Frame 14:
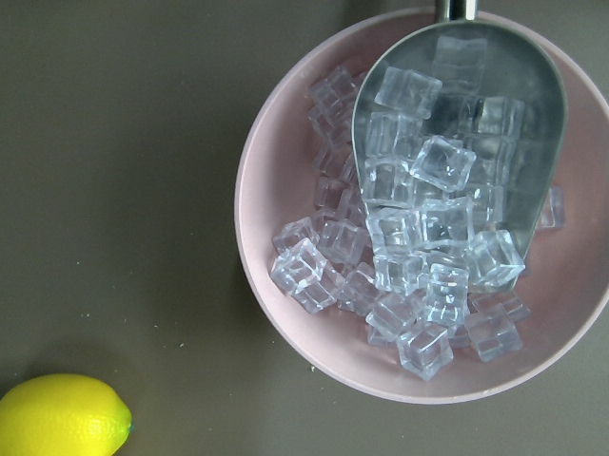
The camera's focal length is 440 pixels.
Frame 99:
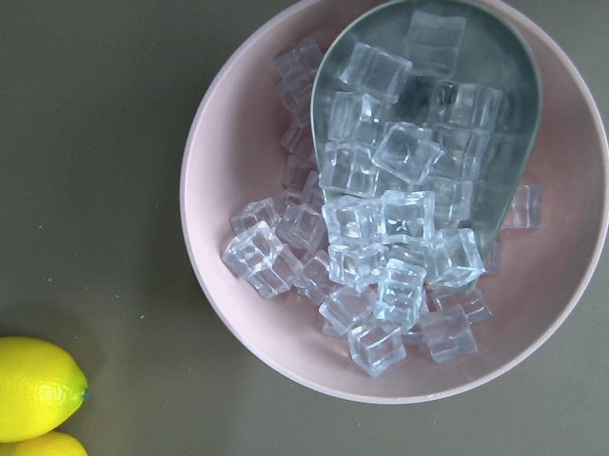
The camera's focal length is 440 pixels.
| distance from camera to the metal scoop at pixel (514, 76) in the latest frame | 190 mm |
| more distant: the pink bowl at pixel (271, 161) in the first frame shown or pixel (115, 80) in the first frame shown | pixel (115, 80) in the first frame shown |
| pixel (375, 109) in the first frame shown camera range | 232 mm |
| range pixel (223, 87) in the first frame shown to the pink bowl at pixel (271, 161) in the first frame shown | 99 mm |
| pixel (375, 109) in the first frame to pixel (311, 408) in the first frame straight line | 228 mm |
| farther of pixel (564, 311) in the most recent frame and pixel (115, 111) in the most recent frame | pixel (115, 111) in the most recent frame |
